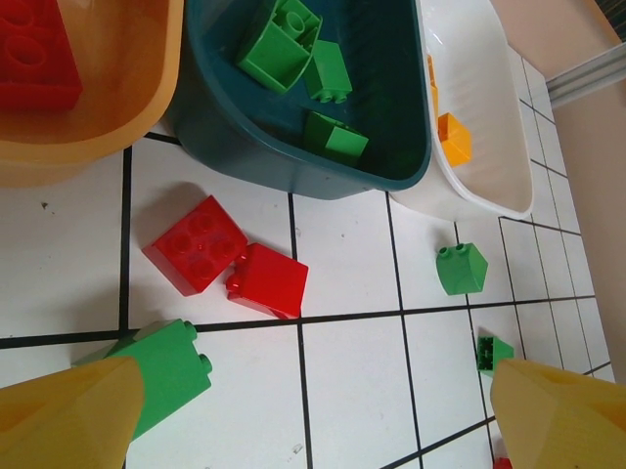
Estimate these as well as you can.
- Before approaching the green lego @ (329, 139), how far must I move horizontally and vertically to be lined up? A rough figure will do.
- 1 cm right, 2 cm up
- how much further forward from the jaw tips to the red lego @ (197, 249)
A rough figure will do.
- 9 cm
- Find the left/right offset of the green plastic block @ (462, 264) relative to the tips of the gripper. A rough figure will do.
- 12 cm right
- Depth of the green lego @ (329, 139) from the viewer? A rough figure will do.
- 25 cm
- What's the forward offset of the green plastic block @ (462, 264) from the fingertips along the tool axis? A rough figure will do.
- 21 cm
- The red lego @ (197, 249), left of the hand or right of it?
- left
